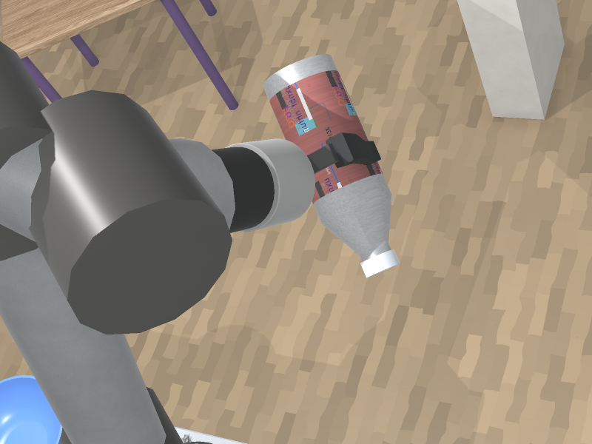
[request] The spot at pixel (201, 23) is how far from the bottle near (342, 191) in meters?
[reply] 2.21 m
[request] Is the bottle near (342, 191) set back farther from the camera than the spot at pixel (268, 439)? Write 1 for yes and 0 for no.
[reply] 0
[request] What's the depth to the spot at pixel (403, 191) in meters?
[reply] 2.38 m
